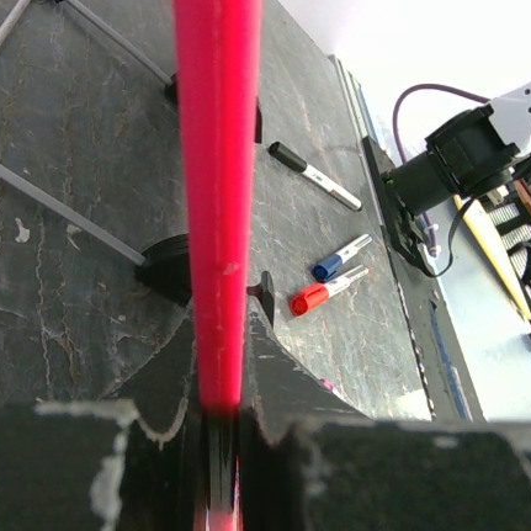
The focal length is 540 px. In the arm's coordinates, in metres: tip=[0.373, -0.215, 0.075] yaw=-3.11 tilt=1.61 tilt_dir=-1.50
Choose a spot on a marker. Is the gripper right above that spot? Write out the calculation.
Marker: pixel (280, 152)
Spot straight below the gripper: (80, 391)
Offset right in the picture ≈ 0.134 m
Offset up in the picture ≈ 0.257 m
Picture right, in the arm's axes = (cos(yaw), sin(yaw)) = (cos(-3.11), sin(-3.11)) = (-1.000, -0.032)
Picture up, in the arm's axes = (-sin(yaw), cos(yaw)) = (0.032, -1.000)
Move = offset right × picture right + offset up × picture up = 0.134 × (-1.000, -0.032) + 0.257 × (0.032, -1.000) = (-0.126, -0.261) m
New position = tip + move = (0.373, -0.215) + (-0.126, -0.261) = (0.247, -0.476) m
Length of the move = √((-0.126)² + (-0.261)²) = 0.290 m
Lined up (within 0.02 m)? 0.290 ≥ 0.02, so no
